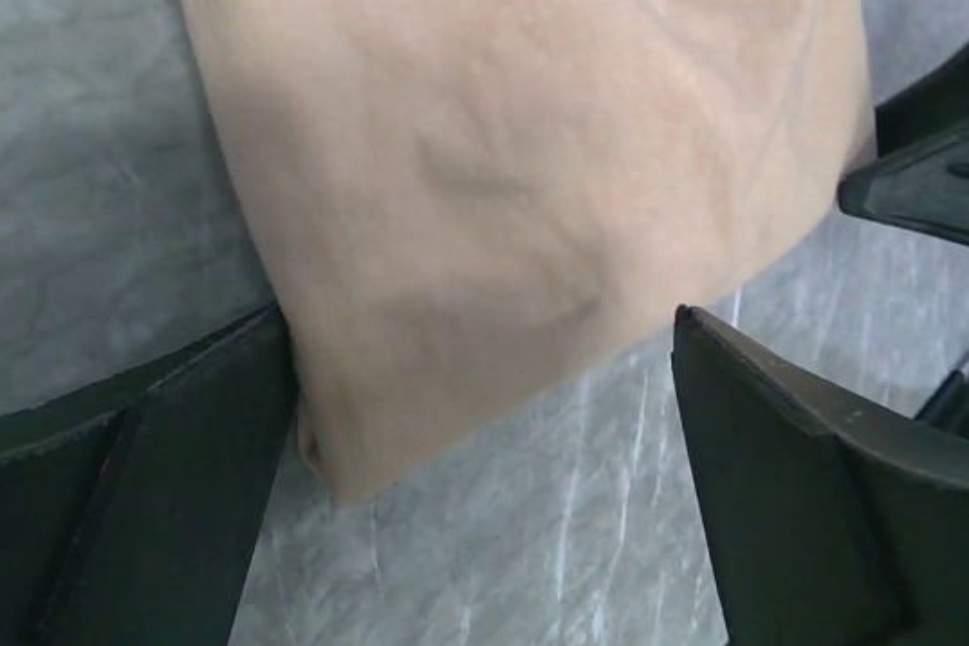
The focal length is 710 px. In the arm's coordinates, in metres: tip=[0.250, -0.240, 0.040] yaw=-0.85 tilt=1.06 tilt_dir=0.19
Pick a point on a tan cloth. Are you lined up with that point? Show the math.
Tan cloth: at (527, 47)
Where the gripper would land if it went straight down: (464, 314)
Error right in the picture ≈ 0.010 m
Error up in the picture ≈ 0.058 m
Picture right, in the arm's axes = (cos(yaw), sin(yaw)) = (cos(-0.85), sin(-0.85)) = (0.660, -0.751)
Picture up, in the arm's axes = (-sin(yaw), cos(yaw)) = (0.751, 0.660)
Move = error right * picture right + error up * picture up = 0.010 * (0.660, -0.751) + 0.058 * (0.751, 0.660) = (0.050, 0.031) m
New position = tip + move = (0.250, -0.240) + (0.050, 0.031) = (0.300, -0.209) m
Length of the move = sqrt(0.050^2 + 0.031^2) = 0.059 m
Lined up (within 0.02 m)? 0.059 >= 0.02, so no
